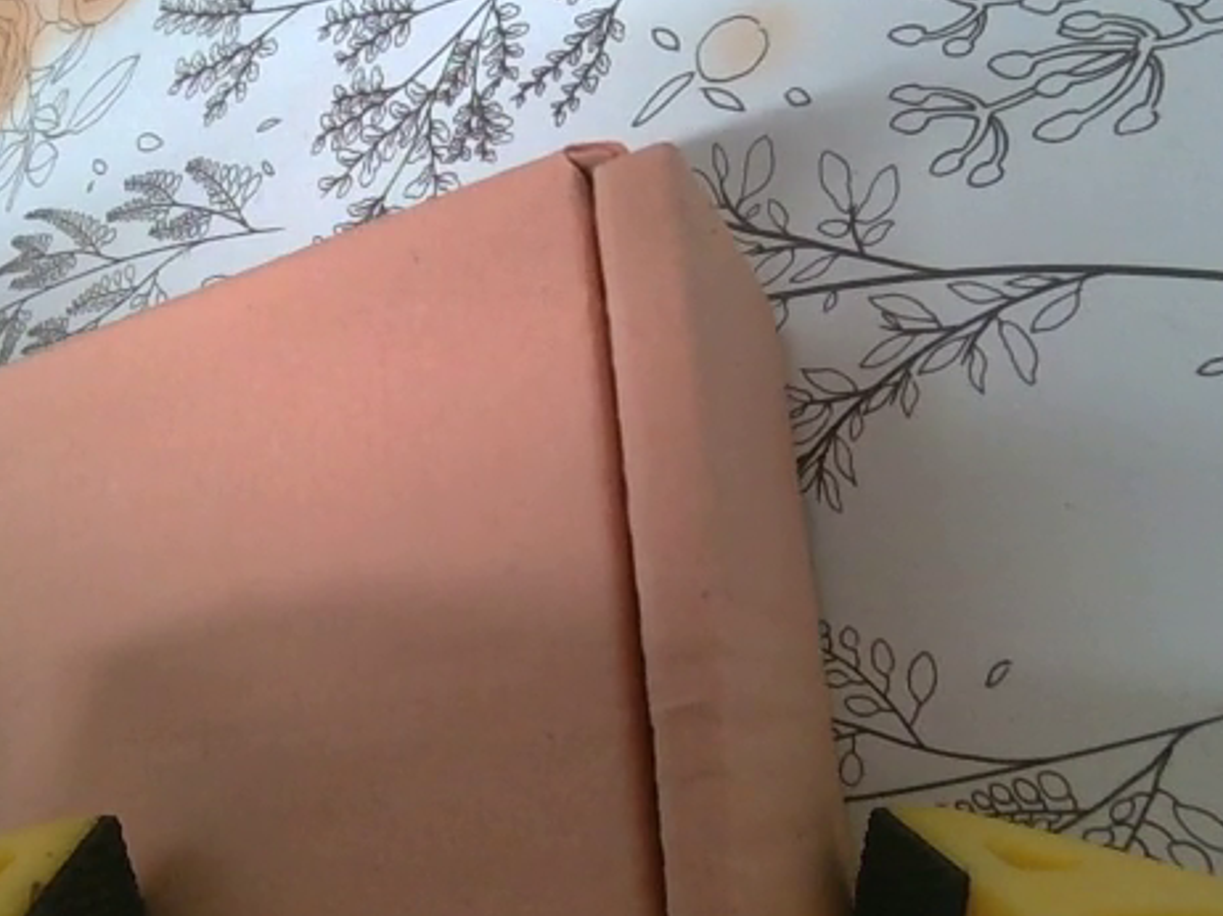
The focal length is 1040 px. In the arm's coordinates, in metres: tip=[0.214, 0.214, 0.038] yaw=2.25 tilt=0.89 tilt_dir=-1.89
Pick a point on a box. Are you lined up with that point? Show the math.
Box: pixel (218, 631)
Spot straight below the gripper: (500, 861)
Error right in the picture ≈ -0.023 m
Error up in the picture ≈ 0.021 m
Picture right, in the arm's axes = (cos(yaw), sin(yaw)) = (cos(2.25), sin(2.25)) = (-0.628, 0.778)
Picture up, in the arm's axes = (-sin(yaw), cos(yaw)) = (-0.778, -0.628)
Move = error right * picture right + error up * picture up = -0.023 * (-0.628, 0.778) + 0.021 * (-0.778, -0.628) = (-0.002, -0.031) m
Goal = tip + move = (0.214, 0.214) + (-0.002, -0.031) = (0.212, 0.183) m
Length of the move = sqrt((-0.002)^2 + (-0.031)^2) = 0.031 m
Lined up (within 0.02 m)? 0.031 >= 0.02, so no
